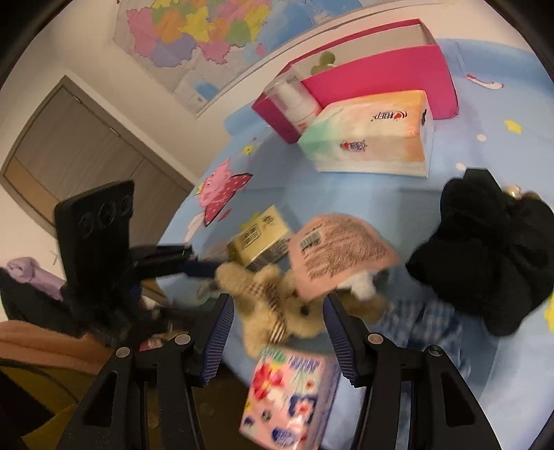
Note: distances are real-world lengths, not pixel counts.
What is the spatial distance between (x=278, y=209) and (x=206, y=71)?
588 mm

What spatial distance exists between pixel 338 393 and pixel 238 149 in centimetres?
53.2

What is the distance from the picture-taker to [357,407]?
0.097m

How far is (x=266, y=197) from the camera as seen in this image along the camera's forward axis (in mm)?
288

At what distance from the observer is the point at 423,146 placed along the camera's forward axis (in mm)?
128

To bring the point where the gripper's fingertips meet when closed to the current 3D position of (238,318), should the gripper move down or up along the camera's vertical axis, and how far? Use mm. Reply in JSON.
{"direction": "down", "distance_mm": 40}

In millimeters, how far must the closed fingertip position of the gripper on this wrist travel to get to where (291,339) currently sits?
45

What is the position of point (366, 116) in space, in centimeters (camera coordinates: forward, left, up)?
(15.1, -7.7, 11.1)

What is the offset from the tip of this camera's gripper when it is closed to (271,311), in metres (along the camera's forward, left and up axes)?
(0.020, 0.006, -0.012)

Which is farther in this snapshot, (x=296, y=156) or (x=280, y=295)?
(x=296, y=156)

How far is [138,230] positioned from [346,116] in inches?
57.80

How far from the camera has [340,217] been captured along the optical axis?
170 millimetres

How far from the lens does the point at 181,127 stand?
88.3 centimetres

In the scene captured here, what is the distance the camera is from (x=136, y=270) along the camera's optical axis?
0.555 ft

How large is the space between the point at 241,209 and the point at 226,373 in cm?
22.6

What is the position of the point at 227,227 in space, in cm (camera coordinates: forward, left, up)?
(31.2, 7.6, 2.4)

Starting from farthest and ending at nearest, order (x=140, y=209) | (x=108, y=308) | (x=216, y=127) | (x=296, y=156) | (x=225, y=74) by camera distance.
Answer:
(x=140, y=209), (x=216, y=127), (x=225, y=74), (x=296, y=156), (x=108, y=308)

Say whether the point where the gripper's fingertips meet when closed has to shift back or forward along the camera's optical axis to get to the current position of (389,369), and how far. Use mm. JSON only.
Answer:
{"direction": "back", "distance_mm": 72}

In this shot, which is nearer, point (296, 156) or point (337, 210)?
point (337, 210)

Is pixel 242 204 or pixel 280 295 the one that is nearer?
pixel 280 295

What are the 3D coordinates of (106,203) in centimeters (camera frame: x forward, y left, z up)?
(12.8, 13.9, 3.3)

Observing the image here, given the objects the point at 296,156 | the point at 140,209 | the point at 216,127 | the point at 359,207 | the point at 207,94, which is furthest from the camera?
the point at 140,209

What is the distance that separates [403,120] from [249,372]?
0.245 metres

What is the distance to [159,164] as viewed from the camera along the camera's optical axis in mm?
1273

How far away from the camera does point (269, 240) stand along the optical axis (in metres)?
0.198

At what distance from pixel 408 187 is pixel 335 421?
188 mm

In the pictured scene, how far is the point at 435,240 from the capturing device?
0.285 ft
